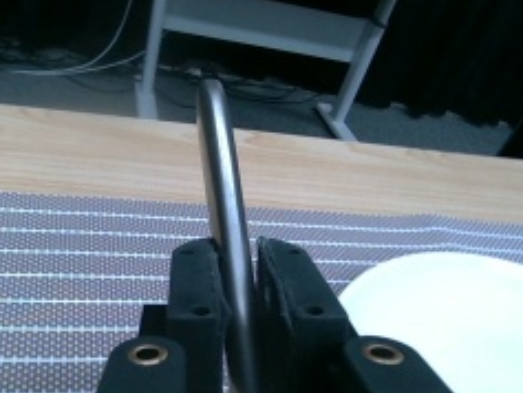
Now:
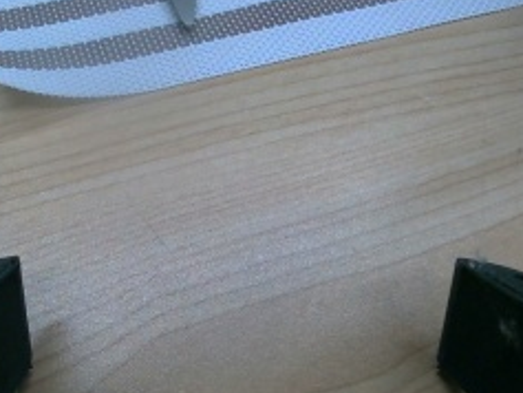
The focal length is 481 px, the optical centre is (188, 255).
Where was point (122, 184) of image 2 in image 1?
out of view
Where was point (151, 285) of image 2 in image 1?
out of view
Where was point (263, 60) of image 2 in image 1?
out of view
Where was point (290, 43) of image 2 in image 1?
out of view
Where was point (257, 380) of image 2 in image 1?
out of view
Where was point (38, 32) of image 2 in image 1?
out of view
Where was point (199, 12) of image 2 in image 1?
out of view
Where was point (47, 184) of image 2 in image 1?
out of view
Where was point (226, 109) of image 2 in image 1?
out of view
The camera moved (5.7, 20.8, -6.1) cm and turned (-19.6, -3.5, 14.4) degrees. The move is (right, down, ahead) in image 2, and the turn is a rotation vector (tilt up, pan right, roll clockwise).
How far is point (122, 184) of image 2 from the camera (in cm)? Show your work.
Match in image 1: out of view, so can't triangulate
Depth ≈ 12.0 cm
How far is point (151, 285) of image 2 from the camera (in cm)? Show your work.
Match in image 1: out of view, so can't triangulate
Depth ≈ 10.7 cm
